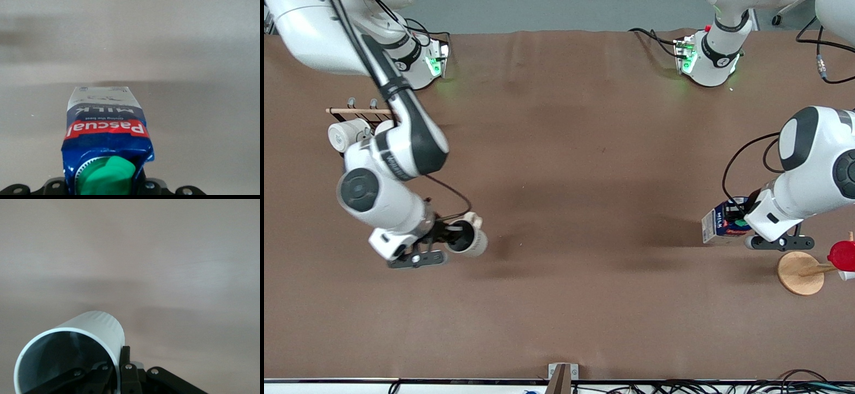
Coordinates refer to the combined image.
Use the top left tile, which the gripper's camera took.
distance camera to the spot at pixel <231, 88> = 379 millimeters
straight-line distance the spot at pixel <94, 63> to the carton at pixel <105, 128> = 239 millimeters
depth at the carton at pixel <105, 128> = 131 millimeters
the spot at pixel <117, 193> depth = 116 millimeters
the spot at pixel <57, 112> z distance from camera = 372 millimeters
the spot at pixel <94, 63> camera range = 353 millimeters
